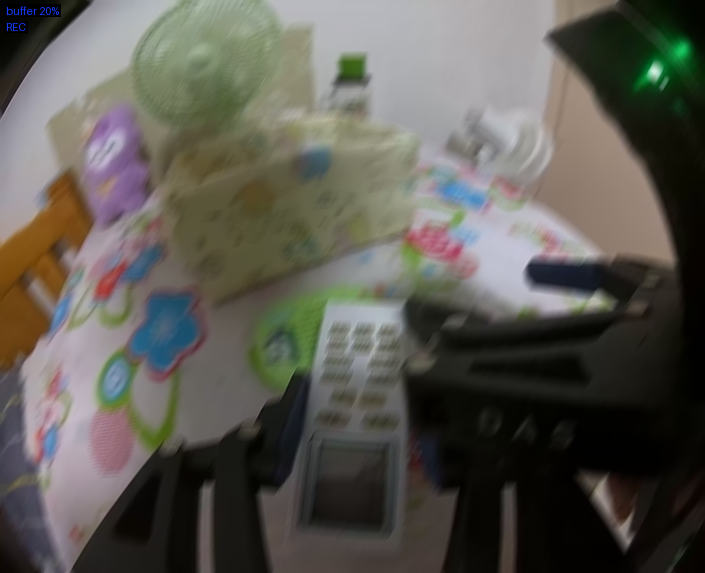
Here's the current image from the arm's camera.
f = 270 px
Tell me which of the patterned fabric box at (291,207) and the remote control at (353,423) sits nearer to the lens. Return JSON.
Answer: {"estimate": "remote control"}
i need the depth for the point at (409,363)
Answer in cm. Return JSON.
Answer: {"estimate_cm": 6.4}
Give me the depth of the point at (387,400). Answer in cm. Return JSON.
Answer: {"estimate_cm": 10.3}
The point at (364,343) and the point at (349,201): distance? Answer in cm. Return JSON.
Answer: {"estimate_cm": 11.7}
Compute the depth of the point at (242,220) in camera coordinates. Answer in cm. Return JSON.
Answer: {"estimate_cm": 15.7}
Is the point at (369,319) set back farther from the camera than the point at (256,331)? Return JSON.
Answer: {"estimate": false}
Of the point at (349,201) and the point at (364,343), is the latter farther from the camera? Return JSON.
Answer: {"estimate": false}
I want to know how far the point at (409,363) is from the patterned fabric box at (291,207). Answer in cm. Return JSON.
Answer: {"estimate_cm": 14.3}
